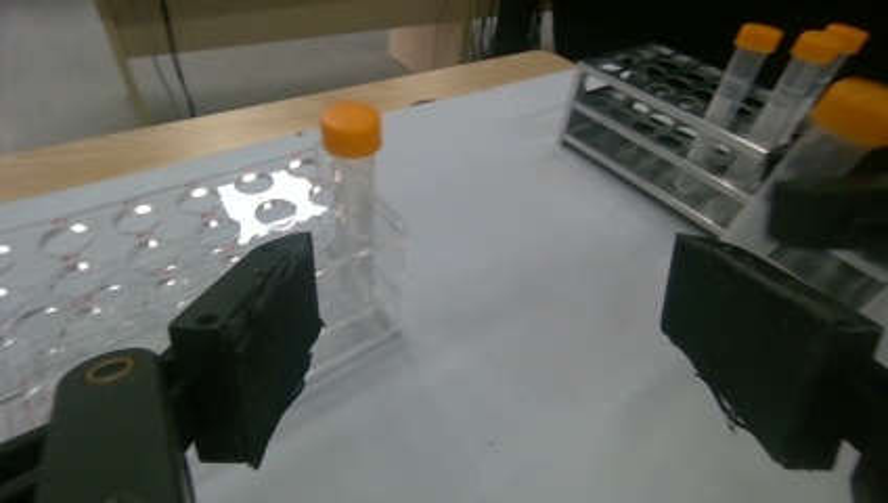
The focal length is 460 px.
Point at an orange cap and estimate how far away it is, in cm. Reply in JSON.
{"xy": [350, 118], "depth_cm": 15.4}
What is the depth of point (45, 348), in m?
0.139
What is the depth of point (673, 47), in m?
1.108
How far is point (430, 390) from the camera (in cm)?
21.7
